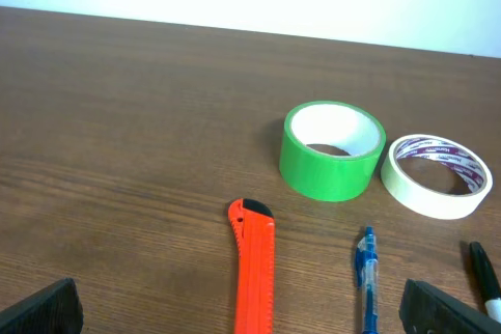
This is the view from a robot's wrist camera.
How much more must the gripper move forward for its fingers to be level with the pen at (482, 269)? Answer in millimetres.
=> Approx. 127 millimetres.
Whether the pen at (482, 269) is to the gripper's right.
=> Yes
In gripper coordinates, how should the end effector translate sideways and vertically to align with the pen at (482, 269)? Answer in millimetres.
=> 178 millimetres right; 98 millimetres down.
